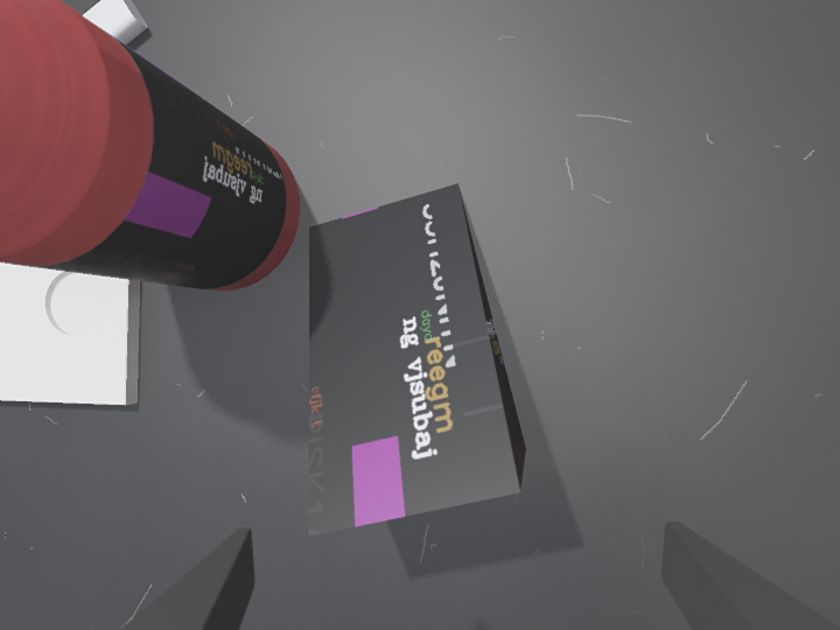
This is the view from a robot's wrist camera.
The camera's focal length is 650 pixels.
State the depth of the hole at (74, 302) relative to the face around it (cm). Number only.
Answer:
0.3
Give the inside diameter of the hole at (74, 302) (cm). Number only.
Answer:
2.9
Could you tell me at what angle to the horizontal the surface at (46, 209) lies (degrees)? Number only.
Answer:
58
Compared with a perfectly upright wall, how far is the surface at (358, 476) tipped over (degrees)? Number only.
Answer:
57
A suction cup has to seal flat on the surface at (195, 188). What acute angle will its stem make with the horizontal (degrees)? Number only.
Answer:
0
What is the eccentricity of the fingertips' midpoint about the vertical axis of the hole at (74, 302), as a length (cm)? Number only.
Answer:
19.3
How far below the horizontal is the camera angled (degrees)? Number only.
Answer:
79
